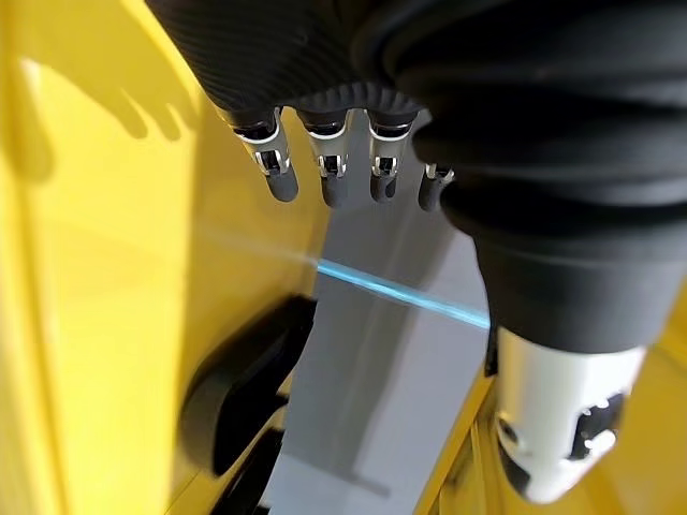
i need the depth for the surface at (580, 459) -> It's 2.8 in away.
So how far is the surface at (580, 459) from the surface at (19, 317)? -> Approximately 8.1 in.
Check whether the distance from the camera to the surface at (418, 98) exceeds 5 in. Write 1 for yes and 0 for no. -> 0
How far from the camera would you say the surface at (19, 317) is? -> It's roughly 5.7 in from the lens.
Need depth of the surface at (73, 402) from the camera. -> Its depth is about 7.1 in.
How far off is the surface at (554, 453) from the surface at (514, 411)? -> Best guess: 0.4 in.
i need the depth for the surface at (553, 429) -> That's 2.7 in.
How far off is the surface at (514, 411) from whoever took this picture? -> That's 2.8 in.
